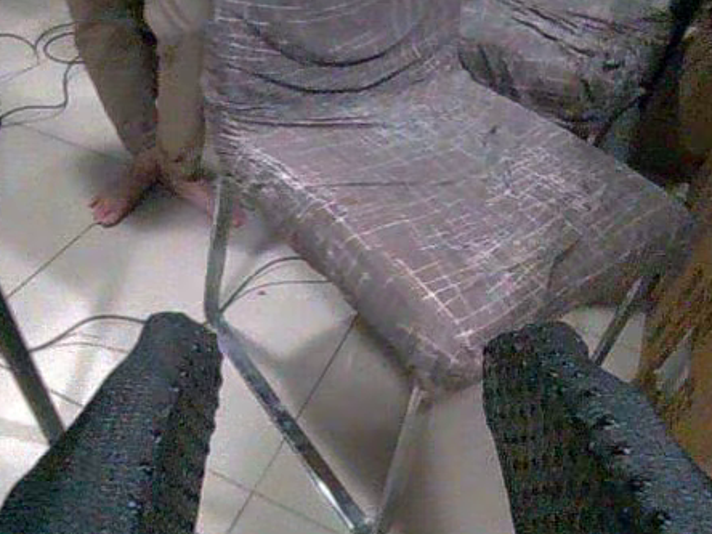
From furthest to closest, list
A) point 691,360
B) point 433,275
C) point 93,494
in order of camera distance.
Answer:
point 691,360, point 433,275, point 93,494

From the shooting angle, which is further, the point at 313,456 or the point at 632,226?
the point at 313,456

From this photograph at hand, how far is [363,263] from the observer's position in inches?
25.06

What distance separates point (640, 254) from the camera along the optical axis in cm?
71.6

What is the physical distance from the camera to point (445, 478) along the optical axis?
94.4 cm

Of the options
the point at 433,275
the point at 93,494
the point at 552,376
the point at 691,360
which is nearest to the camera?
the point at 93,494

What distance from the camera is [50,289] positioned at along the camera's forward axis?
111.2cm

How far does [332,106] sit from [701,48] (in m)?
0.918

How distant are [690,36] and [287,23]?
3.415ft

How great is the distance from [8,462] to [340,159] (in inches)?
24.74

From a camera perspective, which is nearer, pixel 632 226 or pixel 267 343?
pixel 632 226

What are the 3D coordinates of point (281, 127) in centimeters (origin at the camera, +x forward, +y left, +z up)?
(79.3, 9.1, 16.8)

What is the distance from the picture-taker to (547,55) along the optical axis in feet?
3.300

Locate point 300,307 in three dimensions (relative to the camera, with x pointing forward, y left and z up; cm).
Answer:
(115.3, 9.9, -7.2)

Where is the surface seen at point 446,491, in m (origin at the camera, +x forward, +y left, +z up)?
(0.930, -0.129, -0.321)

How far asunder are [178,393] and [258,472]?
0.894 m

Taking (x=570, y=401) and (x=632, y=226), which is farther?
(x=632, y=226)

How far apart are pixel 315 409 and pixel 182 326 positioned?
0.938m

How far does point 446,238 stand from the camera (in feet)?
2.184

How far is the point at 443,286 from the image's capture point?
2.006ft

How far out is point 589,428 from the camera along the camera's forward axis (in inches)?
2.92

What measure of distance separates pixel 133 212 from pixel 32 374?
54.1 centimetres

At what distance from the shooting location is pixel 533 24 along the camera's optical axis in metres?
1.079
